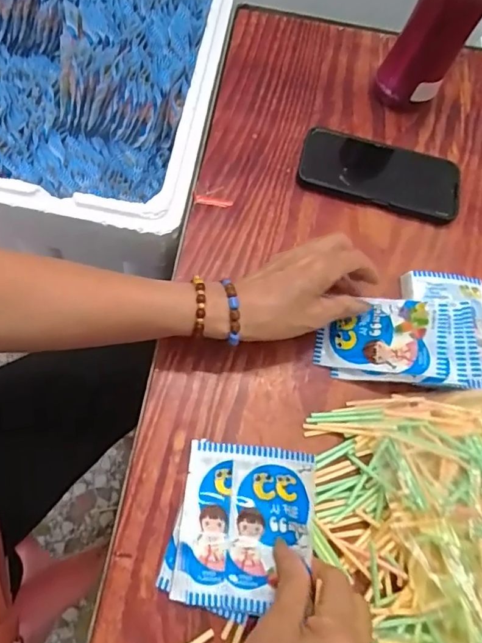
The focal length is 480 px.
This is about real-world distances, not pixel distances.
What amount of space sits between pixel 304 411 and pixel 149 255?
21.5cm

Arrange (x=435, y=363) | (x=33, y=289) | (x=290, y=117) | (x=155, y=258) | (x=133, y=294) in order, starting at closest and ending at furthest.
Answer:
(x=33, y=289) → (x=133, y=294) → (x=435, y=363) → (x=155, y=258) → (x=290, y=117)

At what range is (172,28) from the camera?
1.852 ft

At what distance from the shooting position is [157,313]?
1.204 ft

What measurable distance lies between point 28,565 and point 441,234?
22.37 inches

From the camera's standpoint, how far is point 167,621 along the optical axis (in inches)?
14.57

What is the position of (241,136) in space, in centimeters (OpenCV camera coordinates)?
(0.1, -21.2, 52.7)

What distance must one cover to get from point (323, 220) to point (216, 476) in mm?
267

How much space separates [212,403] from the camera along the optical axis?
42.8cm

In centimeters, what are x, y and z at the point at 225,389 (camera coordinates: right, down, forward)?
(-1.6, 5.7, 43.4)

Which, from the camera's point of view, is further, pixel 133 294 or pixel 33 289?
pixel 133 294

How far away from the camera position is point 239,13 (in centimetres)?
58.8

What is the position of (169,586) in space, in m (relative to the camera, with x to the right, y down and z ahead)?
(-0.053, 0.184, 0.374)

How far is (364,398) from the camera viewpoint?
1.448 feet

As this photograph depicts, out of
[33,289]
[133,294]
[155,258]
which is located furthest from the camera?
[155,258]

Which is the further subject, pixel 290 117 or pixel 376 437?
pixel 290 117

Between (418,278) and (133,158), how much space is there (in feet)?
1.24

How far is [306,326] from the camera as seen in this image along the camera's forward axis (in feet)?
1.31

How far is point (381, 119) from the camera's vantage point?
0.56m

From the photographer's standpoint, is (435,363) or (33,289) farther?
(435,363)

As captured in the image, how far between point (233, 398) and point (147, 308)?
4.65 inches

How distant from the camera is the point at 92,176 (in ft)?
1.95

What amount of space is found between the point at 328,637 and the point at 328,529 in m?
0.10
